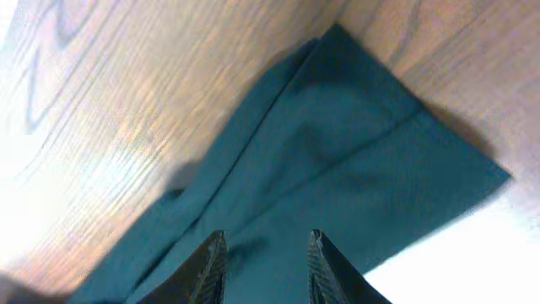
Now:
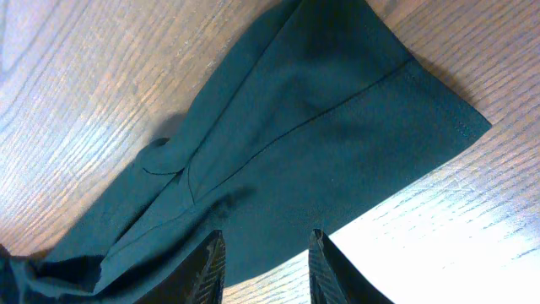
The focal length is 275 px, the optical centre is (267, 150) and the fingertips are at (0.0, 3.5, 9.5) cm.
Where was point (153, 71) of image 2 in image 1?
[168, 121]
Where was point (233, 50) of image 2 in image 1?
[243, 102]
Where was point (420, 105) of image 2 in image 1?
[434, 156]
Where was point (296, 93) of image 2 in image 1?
[307, 143]
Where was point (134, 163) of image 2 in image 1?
[151, 212]
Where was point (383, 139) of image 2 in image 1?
[399, 191]
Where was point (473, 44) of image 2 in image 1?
[487, 91]
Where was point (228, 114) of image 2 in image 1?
[240, 164]
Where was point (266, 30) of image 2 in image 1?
[274, 84]
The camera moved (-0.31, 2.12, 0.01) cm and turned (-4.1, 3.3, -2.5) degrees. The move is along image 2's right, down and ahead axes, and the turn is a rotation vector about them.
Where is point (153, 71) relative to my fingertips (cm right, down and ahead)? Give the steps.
Match in image 1: (168, 121)
Lens distortion: small
With the camera's turn undone = (168, 121) rotated by (4.1, -3.3, 2.5) degrees = (150, 95)
Parallax in y = 95 − 71 = 24 px
Pixels from centre = 95 − 150 = -55 px
Depth = (focal length × move down − pixels from centre × move ahead) ÷ parallax = (275 × 2.12 − (-55) × 0.01) ÷ 24 = (583 − (-0.55)) ÷ 24 = 583.55 ÷ 24 = 24.3 cm
Right of the camera = (x − centre x) × depth ÷ focal length = (153 − 267) × 24.3 ÷ 275 = -10.1 cm
Down from the camera = (y − centre y) × depth ÷ focal length = (71 − 150) × 24.3 ÷ 275 = -7.0 cm
Offset = (right, down, depth) − fingertips = (-10.1, -7.0, 24.3) − (0.0, 3.5, 9.5) = (-10.1, -10.5, 14.8) cm
Between the fingers? no
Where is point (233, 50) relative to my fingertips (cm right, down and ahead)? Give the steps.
Match in image 1: (243, 102)
Lens distortion: small
With the camera's turn undone = (243, 102) rotated by (4.1, -3.3, 2.5) degrees = (229, 80)
Parallax in y = 80 − 50 = 30 px
Pixels from centre = 80 − 150 = -70 px
Depth = (focal length × move down − pixels from centre × move ahead) ÷ parallax = (275 × 2.12 − (-70) × 0.01) ÷ 30 = (583 − (-0.7)) ÷ 30 = 583.7 ÷ 30 = 19.5 cm
Right of the camera = (x − centre x) × depth ÷ focal length = (233 − 267) × 19.5 ÷ 275 = -2.4 cm
Down from the camera = (y − centre y) × depth ÷ focal length = (50 − 150) × 19.5 ÷ 275 = -7.1 cm
Offset = (right, down, depth) − fingertips = (-2.4, -7.1, 19.5) − (0.0, 3.5, 9.5) = (-2.4, -10.6, 10.0) cm
Between the fingers? no
